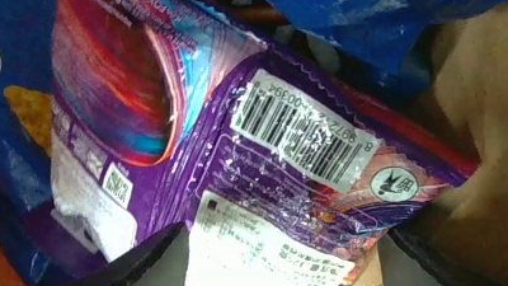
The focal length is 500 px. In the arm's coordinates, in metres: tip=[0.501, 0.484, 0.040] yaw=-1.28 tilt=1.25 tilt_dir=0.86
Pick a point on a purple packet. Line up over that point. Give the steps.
Purple packet: pixel (189, 121)
Going straight down, the gripper lands at: (279, 228)
Offset right in the image ≈ -0.004 m
Offset up in the image ≈ 0.032 m
Image right, in the arm's axes = (cos(yaw), sin(yaw)) = (cos(-1.28), sin(-1.28)) = (0.287, -0.958)
Image up, in the arm's axes = (-sin(yaw), cos(yaw)) = (0.958, 0.287)
Move = offset right · image right + offset up · image up = -0.004 · (0.287, -0.958) + 0.032 · (0.958, 0.287) = (0.030, 0.013) m
New position = tip + move = (0.501, 0.484) + (0.030, 0.013) = (0.531, 0.497) m
Distance to move = √(0.030² + 0.013²) = 0.033 m
Lined up already (within 0.02 m)? 0.033 ≥ 0.02, so no
